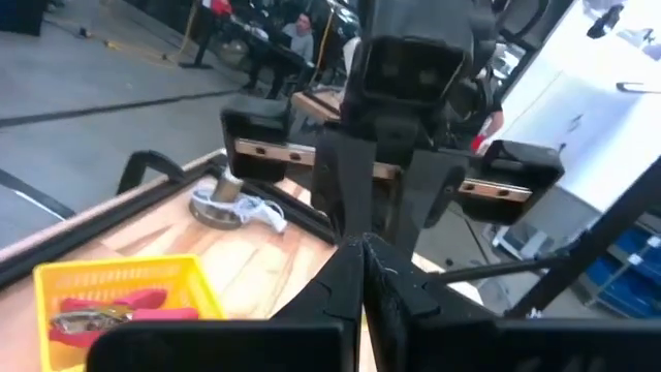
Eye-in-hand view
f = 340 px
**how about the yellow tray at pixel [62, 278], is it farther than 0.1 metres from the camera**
yes

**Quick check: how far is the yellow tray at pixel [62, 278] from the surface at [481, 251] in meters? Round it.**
Around 3.5 metres, point to point.

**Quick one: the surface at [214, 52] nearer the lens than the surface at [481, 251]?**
no

